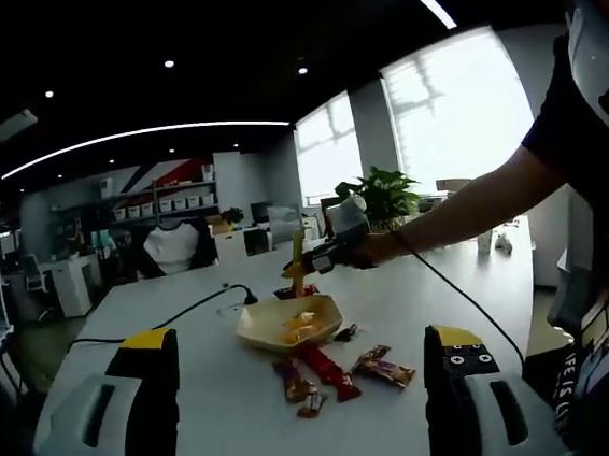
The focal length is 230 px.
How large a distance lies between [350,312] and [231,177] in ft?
16.693

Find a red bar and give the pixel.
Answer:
(326,368)

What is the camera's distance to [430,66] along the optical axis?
1.757m

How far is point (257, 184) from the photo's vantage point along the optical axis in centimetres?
533.2

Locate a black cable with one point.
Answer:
[184, 310]

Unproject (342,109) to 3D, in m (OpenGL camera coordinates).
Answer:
(0.594, 1.842, -3.133)

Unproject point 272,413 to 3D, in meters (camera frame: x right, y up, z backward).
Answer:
(-0.038, -0.226, -0.205)

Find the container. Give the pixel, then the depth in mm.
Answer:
(274, 335), 394 mm

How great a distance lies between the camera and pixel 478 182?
0.926 feet

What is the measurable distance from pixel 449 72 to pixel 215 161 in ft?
15.977

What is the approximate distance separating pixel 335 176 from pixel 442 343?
365.3cm

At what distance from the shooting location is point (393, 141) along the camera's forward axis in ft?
8.098

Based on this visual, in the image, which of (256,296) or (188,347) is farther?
(256,296)

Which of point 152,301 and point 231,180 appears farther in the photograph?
point 231,180

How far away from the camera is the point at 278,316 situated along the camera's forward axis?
0.470 metres

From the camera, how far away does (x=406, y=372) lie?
0.228 m

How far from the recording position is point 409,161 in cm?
239.4

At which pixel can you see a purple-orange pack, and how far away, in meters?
[382, 368], 0.243 meters

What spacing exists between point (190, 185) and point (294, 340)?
4.960m

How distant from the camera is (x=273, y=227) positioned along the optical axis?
2.828m

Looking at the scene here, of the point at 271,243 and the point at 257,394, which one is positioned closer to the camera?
the point at 257,394
